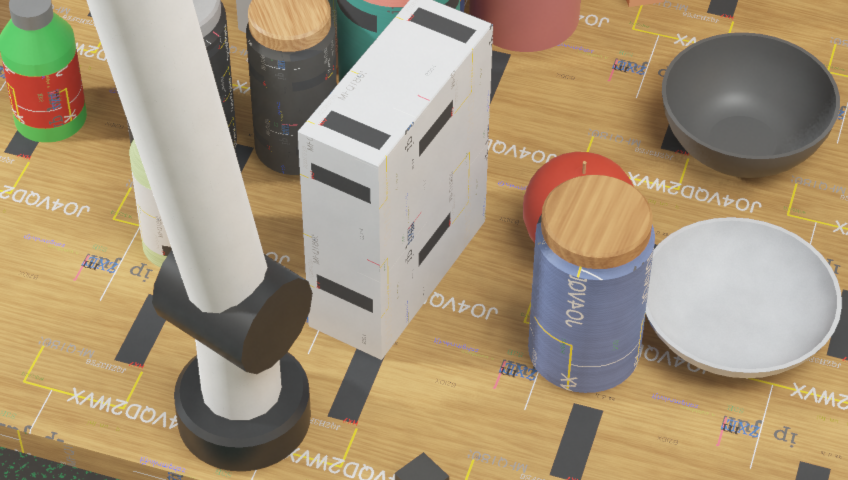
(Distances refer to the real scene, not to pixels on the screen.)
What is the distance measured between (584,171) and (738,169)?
128 mm

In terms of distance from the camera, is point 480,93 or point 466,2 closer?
point 480,93

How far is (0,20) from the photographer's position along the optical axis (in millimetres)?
2796

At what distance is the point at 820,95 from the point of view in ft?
5.231

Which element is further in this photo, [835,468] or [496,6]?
[496,6]

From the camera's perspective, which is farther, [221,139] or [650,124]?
[650,124]

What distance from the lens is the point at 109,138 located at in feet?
5.286

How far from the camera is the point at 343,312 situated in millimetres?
1460

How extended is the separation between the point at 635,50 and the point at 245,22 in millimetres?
303

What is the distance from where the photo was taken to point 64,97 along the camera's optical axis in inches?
62.25

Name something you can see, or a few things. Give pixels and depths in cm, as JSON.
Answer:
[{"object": "bowl", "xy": [749, 103], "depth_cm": 162.8}]

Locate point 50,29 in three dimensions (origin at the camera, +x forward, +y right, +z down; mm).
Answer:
(1545, -267, -150)

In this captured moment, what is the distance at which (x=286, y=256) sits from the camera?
1537mm

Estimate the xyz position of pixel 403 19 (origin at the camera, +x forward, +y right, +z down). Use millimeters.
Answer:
(1413, -13, -144)

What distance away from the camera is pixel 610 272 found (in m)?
1.362

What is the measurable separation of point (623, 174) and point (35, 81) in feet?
1.404

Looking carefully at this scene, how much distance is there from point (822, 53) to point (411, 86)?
1.441 feet

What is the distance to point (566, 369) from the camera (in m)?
1.437
